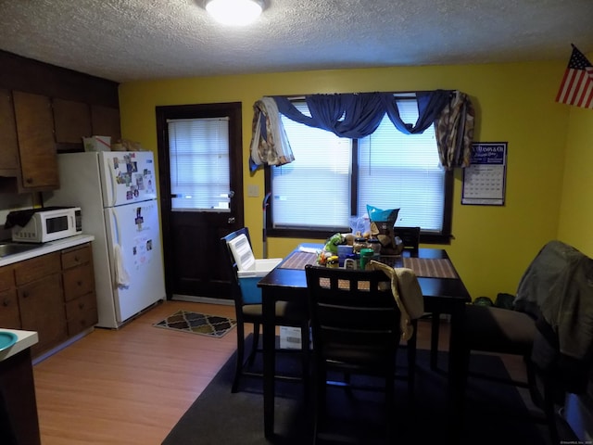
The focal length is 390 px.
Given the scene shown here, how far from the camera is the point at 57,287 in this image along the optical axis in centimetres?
304

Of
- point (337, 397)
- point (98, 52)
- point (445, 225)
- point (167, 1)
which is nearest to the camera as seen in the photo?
point (167, 1)

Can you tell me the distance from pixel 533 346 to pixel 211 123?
317 centimetres

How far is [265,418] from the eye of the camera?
2.08m

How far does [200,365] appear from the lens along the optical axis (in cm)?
284

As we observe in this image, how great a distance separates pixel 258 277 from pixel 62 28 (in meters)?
1.93

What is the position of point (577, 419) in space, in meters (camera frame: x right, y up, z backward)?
(1.51, -1.06, -2.09)

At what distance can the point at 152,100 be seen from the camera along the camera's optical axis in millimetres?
3922

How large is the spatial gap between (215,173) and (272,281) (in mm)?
2145

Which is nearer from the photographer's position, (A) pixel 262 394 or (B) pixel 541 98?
(A) pixel 262 394

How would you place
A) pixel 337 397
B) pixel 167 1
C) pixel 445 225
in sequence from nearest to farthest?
pixel 167 1, pixel 337 397, pixel 445 225

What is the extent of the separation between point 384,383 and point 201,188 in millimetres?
2496

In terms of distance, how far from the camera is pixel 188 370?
2.78 m

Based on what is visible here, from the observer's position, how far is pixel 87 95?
3598 millimetres

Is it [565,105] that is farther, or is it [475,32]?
[565,105]

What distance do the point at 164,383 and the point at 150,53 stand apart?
7.77 feet

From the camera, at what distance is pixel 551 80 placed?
3125 mm

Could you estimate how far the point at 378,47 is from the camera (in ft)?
9.26

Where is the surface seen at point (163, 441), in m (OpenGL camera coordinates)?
(-0.71, -1.17, -2.07)

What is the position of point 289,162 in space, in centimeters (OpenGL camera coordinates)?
(-6, 56, -363)

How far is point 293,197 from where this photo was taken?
3789 millimetres

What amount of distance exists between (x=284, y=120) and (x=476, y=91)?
65.8 inches

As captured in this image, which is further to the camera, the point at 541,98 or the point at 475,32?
the point at 541,98
